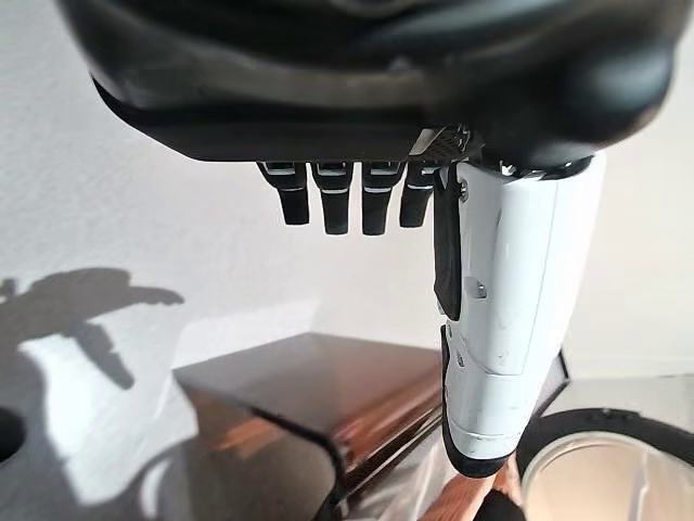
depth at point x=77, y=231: 47 centimeters.
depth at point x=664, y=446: 58 centimeters.
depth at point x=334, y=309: 74 centimeters.
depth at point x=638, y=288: 153 centimeters.
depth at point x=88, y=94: 50 centimeters.
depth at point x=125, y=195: 51 centimeters.
